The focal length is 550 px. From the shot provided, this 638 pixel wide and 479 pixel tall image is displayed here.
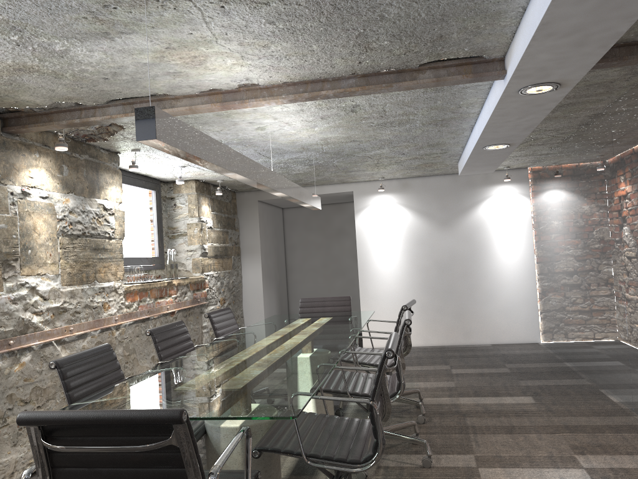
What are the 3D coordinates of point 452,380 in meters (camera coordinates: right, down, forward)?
(1.23, 1.29, 5.07)

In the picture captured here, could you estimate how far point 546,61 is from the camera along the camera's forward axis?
2.46 m

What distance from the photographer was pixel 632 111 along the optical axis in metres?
3.51

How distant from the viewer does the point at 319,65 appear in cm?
274

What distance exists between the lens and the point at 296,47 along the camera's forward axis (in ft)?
8.14

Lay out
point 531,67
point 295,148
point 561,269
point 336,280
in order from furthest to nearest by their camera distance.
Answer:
1. point 336,280
2. point 561,269
3. point 295,148
4. point 531,67

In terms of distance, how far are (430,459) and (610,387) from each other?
2.03 m

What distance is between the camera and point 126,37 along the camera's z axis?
2262mm

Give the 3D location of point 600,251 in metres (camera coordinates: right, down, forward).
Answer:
(2.19, 0.09, 4.29)

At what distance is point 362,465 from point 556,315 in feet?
14.6

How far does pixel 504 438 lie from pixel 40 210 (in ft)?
10.8

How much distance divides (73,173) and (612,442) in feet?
12.8

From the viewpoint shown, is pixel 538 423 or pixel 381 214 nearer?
pixel 538 423

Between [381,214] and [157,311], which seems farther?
[381,214]

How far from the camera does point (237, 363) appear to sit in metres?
2.71

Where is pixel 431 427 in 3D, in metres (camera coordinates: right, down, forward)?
(0.77, 1.28, 3.77)

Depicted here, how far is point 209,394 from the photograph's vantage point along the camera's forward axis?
2.10m

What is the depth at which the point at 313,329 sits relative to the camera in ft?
12.5

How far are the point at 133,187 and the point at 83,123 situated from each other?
235 cm

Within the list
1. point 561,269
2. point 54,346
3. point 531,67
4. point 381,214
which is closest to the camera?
point 531,67

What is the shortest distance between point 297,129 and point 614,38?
2271 millimetres

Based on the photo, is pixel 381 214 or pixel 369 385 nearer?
pixel 369 385

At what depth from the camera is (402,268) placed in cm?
705
